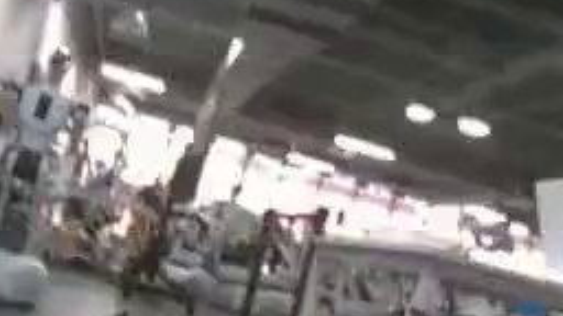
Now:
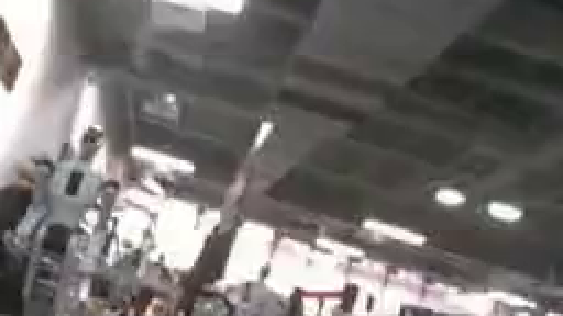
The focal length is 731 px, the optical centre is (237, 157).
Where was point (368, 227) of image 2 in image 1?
[339, 142]
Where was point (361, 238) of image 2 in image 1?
[332, 153]
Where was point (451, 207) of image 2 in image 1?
[422, 123]
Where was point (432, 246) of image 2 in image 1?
[401, 161]
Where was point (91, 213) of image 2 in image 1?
[62, 135]
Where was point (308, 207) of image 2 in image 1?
[280, 124]
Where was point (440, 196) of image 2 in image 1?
[411, 112]
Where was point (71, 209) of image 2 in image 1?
[41, 134]
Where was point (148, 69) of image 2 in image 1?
out of view
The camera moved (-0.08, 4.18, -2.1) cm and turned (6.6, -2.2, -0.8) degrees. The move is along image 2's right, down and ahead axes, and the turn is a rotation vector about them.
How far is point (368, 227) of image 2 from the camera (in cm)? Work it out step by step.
In image 1: (339, 142)
Lens distortion: small
With the camera's turn undone = (339, 142) rotated by (-6.6, 2.2, 0.8) degrees = (368, 228)
Shift in y = 228 − 227 = 1 px, too small to triangulate
Depth by eye ≈ 831.7 cm
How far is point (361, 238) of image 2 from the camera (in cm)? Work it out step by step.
In image 1: (332, 153)
Lens distortion: small
With the camera's turn undone = (332, 153) rotated by (-6.6, 2.2, 0.8) degrees = (361, 239)
Shift in y = 239 − 238 = 1 px, too small to triangulate
Depth by eye ≈ 829.6 cm
